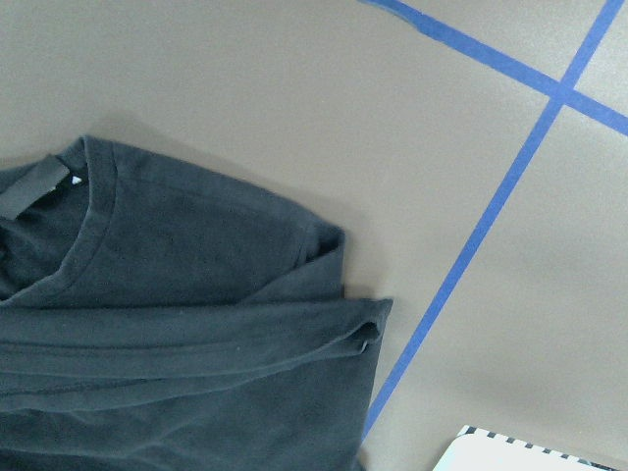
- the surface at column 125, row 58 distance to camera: 26.6 cm.
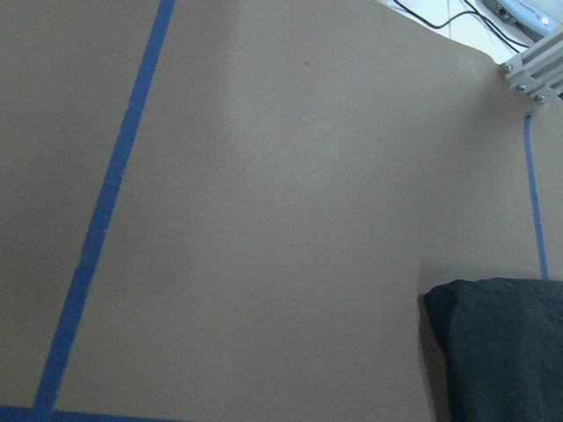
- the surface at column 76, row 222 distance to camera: 23.5 cm.
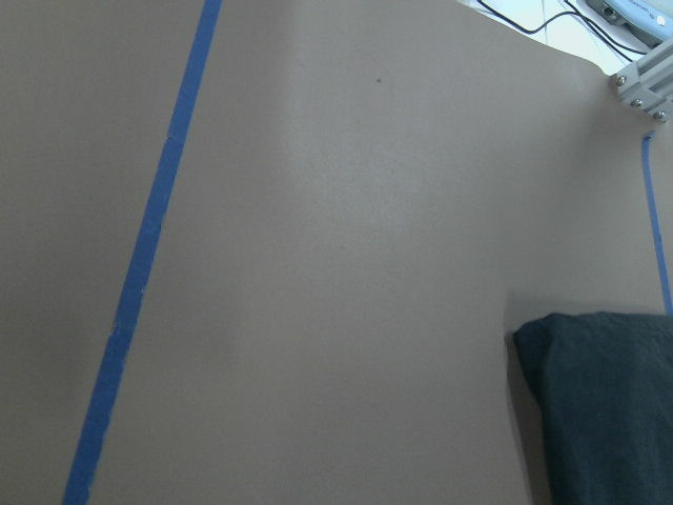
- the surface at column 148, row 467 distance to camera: 21.4 cm.
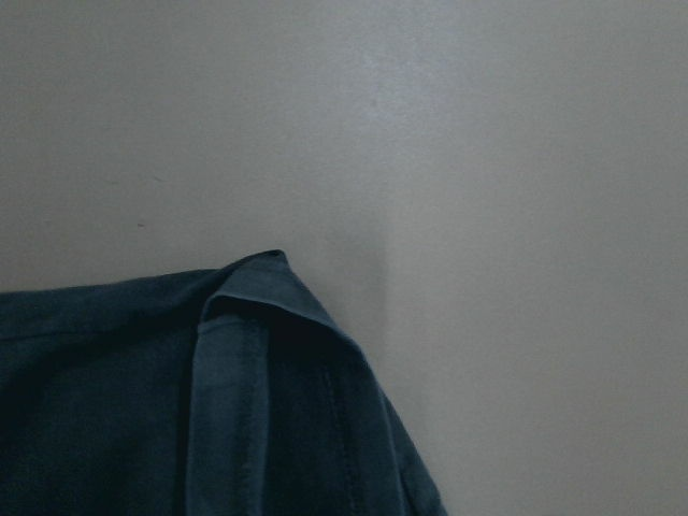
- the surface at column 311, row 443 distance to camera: 20.4 cm.
